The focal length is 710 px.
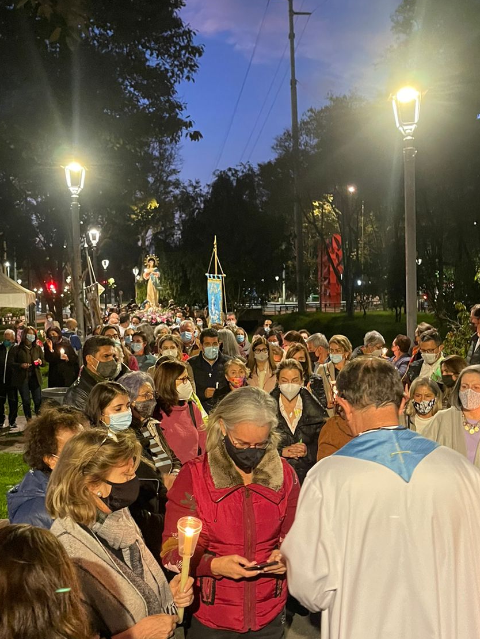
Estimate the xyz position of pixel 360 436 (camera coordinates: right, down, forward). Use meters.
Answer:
(0.43, 0.42, 2.52)

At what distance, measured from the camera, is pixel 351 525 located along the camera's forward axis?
2.38m

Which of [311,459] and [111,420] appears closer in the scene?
[111,420]

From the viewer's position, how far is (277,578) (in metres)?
3.30

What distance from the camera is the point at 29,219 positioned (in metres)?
50.5

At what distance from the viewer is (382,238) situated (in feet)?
160

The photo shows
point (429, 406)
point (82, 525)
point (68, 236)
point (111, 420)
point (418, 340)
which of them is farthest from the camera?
point (68, 236)

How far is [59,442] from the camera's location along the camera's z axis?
4.06 m

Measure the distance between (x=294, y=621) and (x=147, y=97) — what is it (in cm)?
1938

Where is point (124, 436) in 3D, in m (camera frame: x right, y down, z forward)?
(-0.53, 0.54, 3.25)

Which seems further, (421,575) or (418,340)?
(418,340)

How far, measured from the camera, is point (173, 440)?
596cm

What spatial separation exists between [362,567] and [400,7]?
32.0m

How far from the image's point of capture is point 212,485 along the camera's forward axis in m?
3.25

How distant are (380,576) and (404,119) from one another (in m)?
8.28

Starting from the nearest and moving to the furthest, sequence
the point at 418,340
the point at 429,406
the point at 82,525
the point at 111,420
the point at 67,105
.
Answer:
the point at 82,525, the point at 111,420, the point at 429,406, the point at 418,340, the point at 67,105

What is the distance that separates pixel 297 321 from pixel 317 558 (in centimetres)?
3562

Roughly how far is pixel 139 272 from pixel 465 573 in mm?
56685

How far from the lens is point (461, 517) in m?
2.36

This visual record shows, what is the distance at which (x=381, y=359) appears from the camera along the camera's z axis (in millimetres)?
2703

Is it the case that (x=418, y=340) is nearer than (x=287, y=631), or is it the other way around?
(x=287, y=631)

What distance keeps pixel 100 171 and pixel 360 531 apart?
940 inches

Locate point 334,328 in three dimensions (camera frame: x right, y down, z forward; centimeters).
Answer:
(460, 43, 3460)
